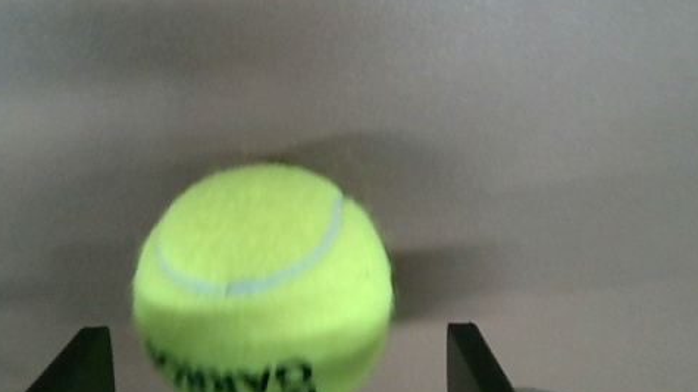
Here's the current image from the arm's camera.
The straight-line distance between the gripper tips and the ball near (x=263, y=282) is 46 mm.
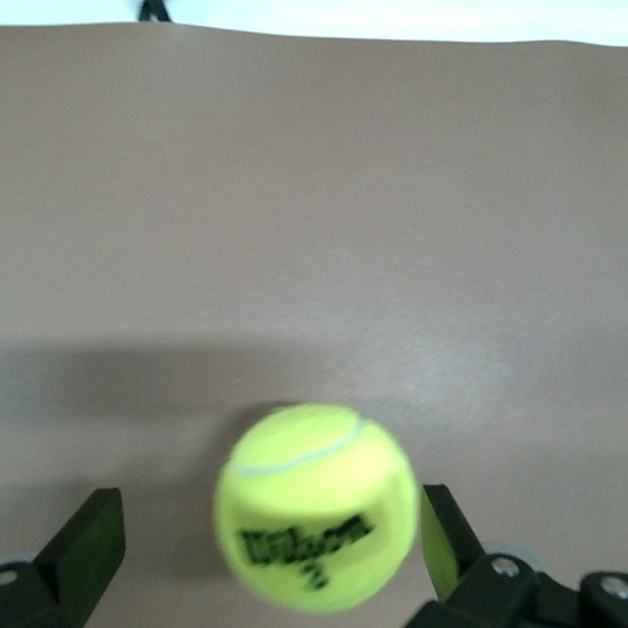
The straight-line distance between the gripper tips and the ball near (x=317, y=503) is 20 mm.
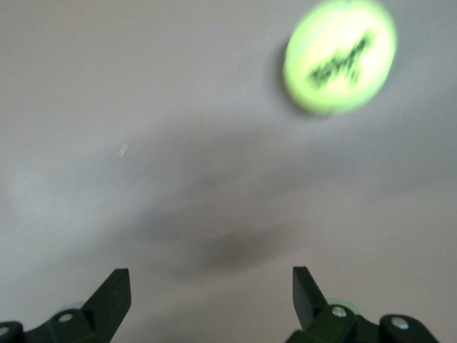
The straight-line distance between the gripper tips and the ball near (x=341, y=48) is 152 mm.
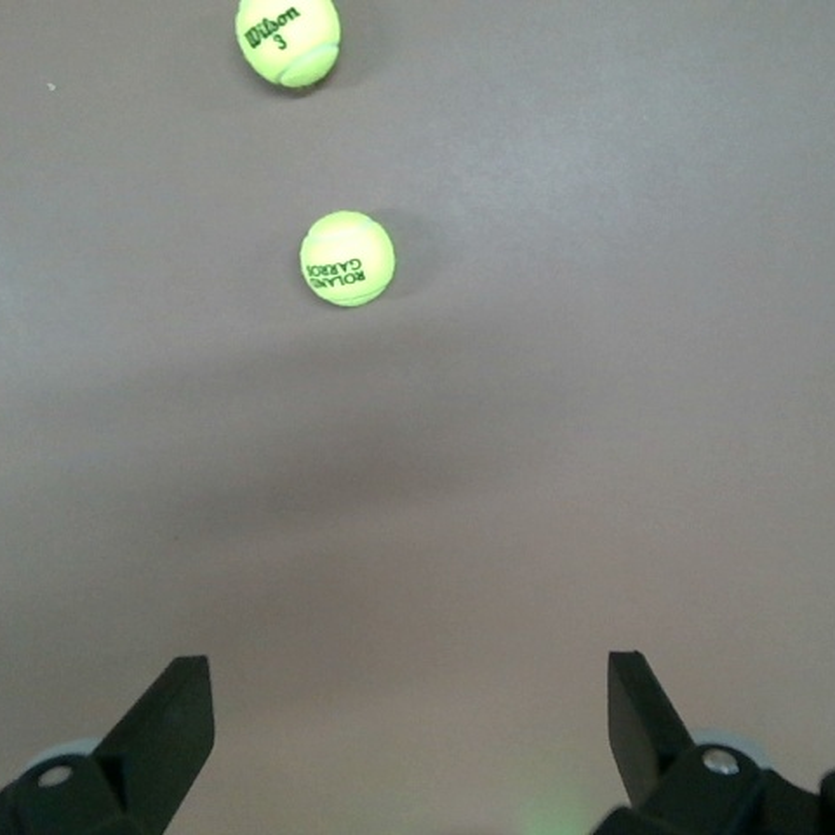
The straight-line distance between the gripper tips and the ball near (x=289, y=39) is 421 mm.
